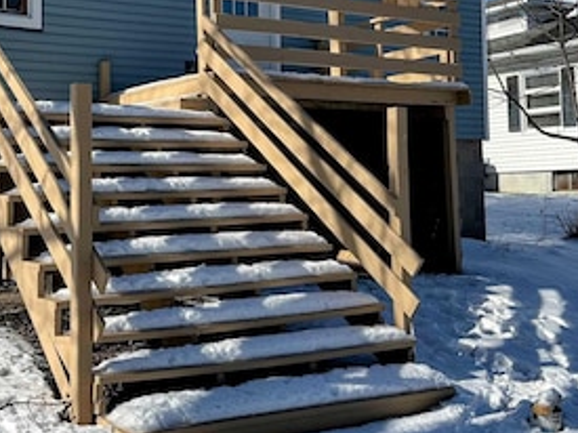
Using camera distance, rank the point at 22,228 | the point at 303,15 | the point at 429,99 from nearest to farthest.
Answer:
the point at 22,228, the point at 429,99, the point at 303,15

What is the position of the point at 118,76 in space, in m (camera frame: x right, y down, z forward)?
(-1.94, -1.60, 9.90)

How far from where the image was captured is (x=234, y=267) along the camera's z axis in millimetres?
5454

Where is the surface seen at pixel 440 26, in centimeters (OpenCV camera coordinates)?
(153, -196, 920)

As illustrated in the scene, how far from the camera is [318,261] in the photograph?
602 centimetres

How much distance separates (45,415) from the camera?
4.45 meters

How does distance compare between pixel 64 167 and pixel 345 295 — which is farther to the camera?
pixel 345 295

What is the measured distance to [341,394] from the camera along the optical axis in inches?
189

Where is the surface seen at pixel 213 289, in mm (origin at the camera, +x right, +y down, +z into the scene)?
(-448, 420, 5200)

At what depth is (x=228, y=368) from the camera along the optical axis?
4.80m

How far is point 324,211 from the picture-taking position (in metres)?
6.17

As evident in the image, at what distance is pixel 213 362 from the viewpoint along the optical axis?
477 cm

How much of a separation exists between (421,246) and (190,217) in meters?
4.04

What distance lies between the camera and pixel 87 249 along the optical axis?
4535 mm

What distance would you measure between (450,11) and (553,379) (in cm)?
492

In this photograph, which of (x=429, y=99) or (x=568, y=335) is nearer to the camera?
(x=568, y=335)

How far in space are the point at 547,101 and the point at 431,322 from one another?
16.6 m

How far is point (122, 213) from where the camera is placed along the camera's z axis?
18.0ft

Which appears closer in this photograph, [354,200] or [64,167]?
[64,167]

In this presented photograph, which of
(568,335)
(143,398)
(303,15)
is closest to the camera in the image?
(143,398)

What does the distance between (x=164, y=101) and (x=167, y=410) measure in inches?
169

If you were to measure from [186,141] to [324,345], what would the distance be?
2.27 metres

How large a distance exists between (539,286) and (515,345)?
71.5 inches
